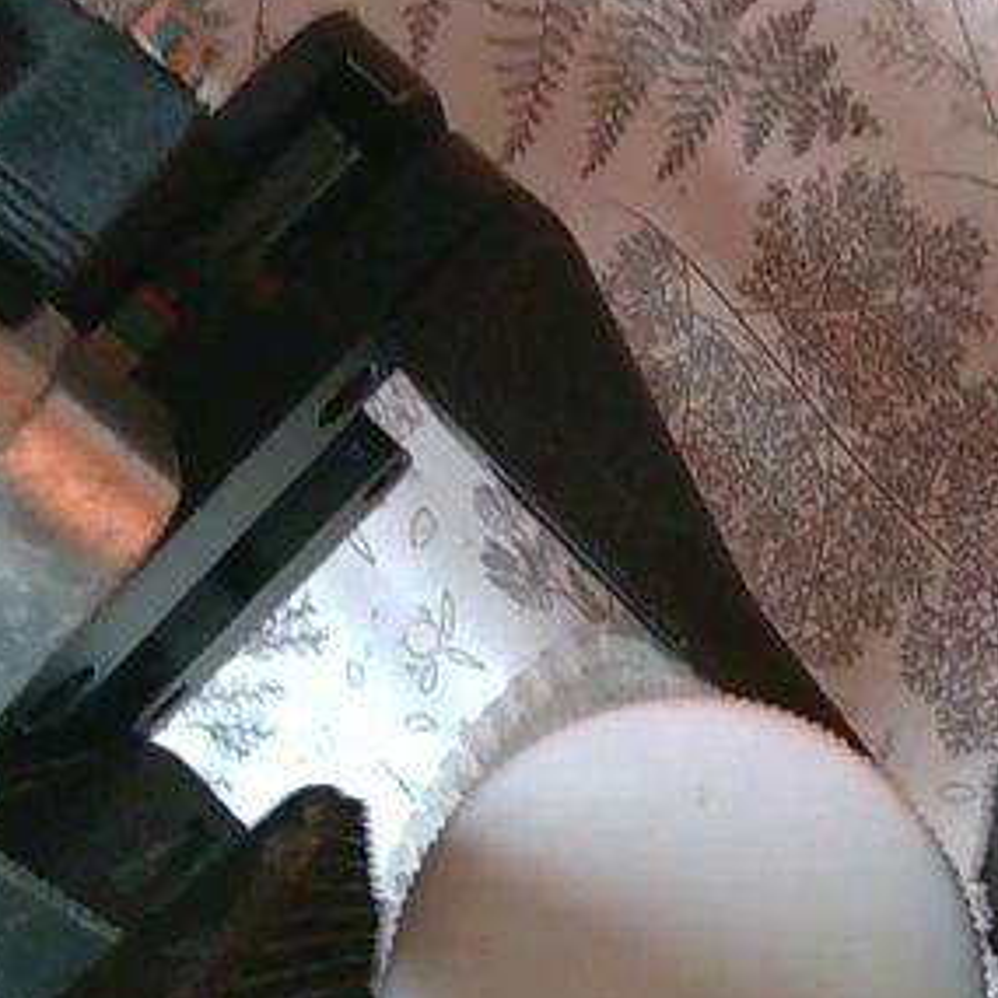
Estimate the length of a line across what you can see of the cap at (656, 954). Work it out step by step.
Physical size ≈ 3.8 cm
Endpoints: (393, 954), (978, 954)
Size in the image = 978 - 393 = 585 px
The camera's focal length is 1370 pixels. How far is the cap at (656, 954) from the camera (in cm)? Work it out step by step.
Depth = focal length × physical size / size in the image = 1370 × 3.8 / 585 = 8.9 cm
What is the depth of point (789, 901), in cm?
8.8
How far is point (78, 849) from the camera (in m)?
0.131
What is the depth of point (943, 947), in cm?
8.8
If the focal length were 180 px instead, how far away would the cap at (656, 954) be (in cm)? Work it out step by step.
Depth = focal length × physical size / size in the image = 180 × 3.8 / 585 = 1.2 cm
